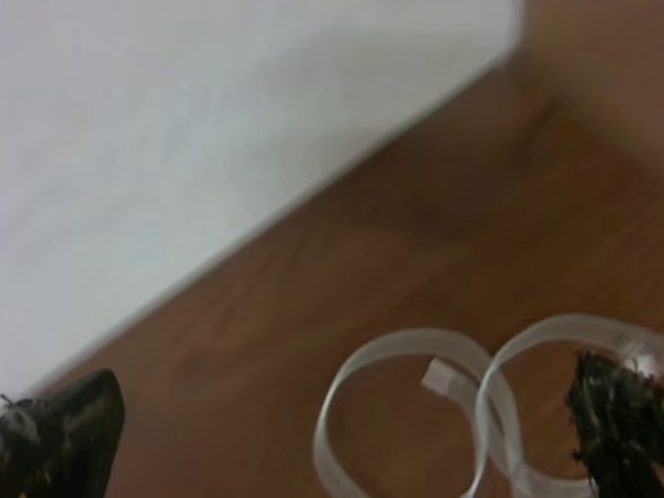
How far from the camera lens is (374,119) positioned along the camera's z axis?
391mm

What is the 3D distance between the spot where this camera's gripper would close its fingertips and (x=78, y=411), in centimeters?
4.8

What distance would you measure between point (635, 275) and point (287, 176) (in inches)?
10.75

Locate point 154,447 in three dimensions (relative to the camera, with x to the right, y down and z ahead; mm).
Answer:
(-142, 159, 358)

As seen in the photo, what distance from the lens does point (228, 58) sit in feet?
0.93

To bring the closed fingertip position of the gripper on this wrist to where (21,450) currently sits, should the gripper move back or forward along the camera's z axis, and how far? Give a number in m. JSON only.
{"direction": "back", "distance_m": 0.028}

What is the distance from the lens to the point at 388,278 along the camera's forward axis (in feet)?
1.17

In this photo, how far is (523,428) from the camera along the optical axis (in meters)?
0.28

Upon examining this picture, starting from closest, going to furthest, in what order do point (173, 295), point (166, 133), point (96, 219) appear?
point (166, 133), point (96, 219), point (173, 295)

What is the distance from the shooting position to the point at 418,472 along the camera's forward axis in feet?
0.96

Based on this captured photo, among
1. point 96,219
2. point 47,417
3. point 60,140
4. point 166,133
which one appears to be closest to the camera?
point 47,417

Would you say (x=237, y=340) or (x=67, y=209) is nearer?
(x=67, y=209)

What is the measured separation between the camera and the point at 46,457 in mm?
71

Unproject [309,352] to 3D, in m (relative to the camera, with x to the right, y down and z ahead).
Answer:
(-0.018, 0.080, 0.351)

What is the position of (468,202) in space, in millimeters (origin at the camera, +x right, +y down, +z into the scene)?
(110, -37, 362)

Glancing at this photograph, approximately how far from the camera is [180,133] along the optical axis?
307mm

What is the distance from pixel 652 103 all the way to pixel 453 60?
154mm

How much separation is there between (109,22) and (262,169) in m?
0.15

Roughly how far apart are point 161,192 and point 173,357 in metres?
0.14

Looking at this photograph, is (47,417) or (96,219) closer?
(47,417)

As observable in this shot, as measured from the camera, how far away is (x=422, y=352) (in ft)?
1.06

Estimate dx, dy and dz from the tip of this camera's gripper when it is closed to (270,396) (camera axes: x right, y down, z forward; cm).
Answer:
(-4.7, 7.9, 25.1)

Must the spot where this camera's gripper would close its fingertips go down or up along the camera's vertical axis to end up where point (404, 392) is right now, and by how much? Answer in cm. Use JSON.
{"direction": "down", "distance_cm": 6.7}

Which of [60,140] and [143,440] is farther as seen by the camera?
[143,440]

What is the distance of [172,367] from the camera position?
0.38m

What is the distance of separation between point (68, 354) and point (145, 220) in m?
0.17

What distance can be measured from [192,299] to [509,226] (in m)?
0.28
